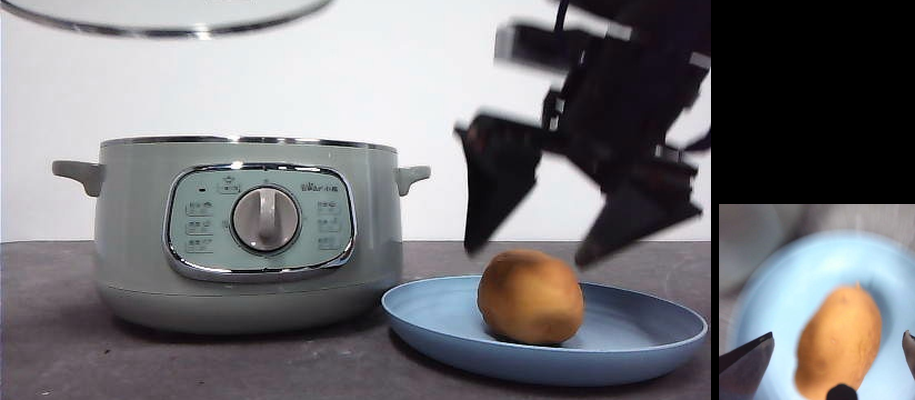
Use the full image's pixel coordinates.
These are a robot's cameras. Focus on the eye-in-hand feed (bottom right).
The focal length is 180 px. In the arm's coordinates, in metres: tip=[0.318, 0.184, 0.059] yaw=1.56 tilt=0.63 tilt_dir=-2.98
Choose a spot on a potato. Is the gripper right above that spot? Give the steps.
Potato: at (840, 343)
Spot straight below the gripper: (838, 336)
Gap right in the image ≈ 0.001 m
Gap up in the image ≈ -0.005 m
Image right, in the arm's axes = (cos(yaw), sin(yaw)) = (cos(1.56), sin(1.56)) = (0.011, 1.000)
Image up, in the arm's axes = (-sin(yaw), cos(yaw)) = (-1.000, 0.011)
Move = gap right * image right + gap up * image up = 0.001 * (0.011, 1.000) + (-0.005) * (-1.000, 0.011) = (0.005, 0.001) m
Target = tip + move = (0.318, 0.184) + (0.005, 0.001) = (0.323, 0.185) m
Distance to move = sqrt(0.005^2 + 0.001^2) = 0.005 m
Lined up (within 0.02 m)? 0.005 < 0.02, so yes
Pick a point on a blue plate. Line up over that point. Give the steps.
Blue plate: at (909, 277)
Spot straight below the gripper: (838, 336)
Gap right in the image ≈ 0.061 m
Gap up in the image ≈ 0.057 m
Image right, in the arm's axes = (cos(yaw), sin(yaw)) = (cos(1.56), sin(1.56)) = (0.011, 1.000)
Image up, in the arm's axes = (-sin(yaw), cos(yaw)) = (-1.000, 0.011)
Move = gap right * image right + gap up * image up = 0.061 * (0.011, 1.000) + 0.057 * (-1.000, 0.011) = (-0.056, 0.062) m
Target = tip + move = (0.318, 0.184) + (-0.056, 0.062) = (0.262, 0.246) m
Distance to move = sqrt((-0.056)^2 + 0.062^2) = 0.084 m
Already lined up (within 0.02 m)? 0.084 >= 0.02, so no
